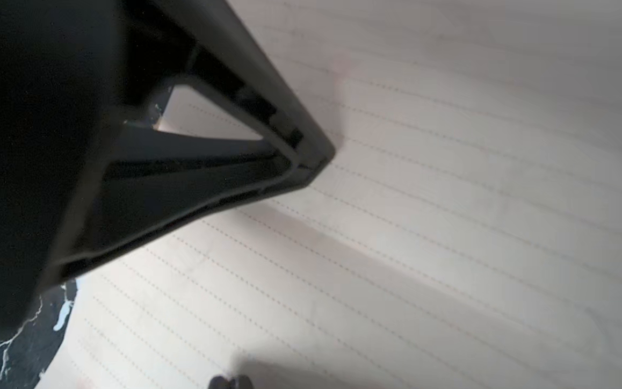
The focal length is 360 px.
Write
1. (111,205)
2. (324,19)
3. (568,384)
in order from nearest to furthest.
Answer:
(111,205)
(568,384)
(324,19)

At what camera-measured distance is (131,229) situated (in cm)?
6.2

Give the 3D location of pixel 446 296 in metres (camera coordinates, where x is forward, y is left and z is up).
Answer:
(0.097, -0.031, -0.023)

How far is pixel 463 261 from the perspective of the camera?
0.318ft

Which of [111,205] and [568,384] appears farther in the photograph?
[568,384]

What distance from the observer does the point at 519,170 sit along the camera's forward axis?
3.84 inches

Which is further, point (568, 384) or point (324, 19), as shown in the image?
point (324, 19)

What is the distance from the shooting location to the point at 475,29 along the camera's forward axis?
104 mm

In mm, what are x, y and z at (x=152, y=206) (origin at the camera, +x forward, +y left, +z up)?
(67, 31, -2)

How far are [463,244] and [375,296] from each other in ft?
0.08

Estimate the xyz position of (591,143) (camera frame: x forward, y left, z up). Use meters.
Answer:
(0.096, -0.060, 0.011)

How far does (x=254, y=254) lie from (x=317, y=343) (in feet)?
0.09

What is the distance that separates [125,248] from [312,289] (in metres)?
0.06

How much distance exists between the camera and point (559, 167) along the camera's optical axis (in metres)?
0.10

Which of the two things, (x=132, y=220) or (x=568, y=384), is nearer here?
(x=132, y=220)

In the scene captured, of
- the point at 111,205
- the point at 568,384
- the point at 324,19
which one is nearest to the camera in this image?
the point at 111,205

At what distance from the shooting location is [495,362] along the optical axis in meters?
0.09

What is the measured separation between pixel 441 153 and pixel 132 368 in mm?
108

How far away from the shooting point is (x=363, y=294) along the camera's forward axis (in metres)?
0.10

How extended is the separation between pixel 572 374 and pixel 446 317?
24 millimetres

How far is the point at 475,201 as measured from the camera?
0.322ft

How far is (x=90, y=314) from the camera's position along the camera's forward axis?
11.3cm

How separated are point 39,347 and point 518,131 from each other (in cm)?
16.0
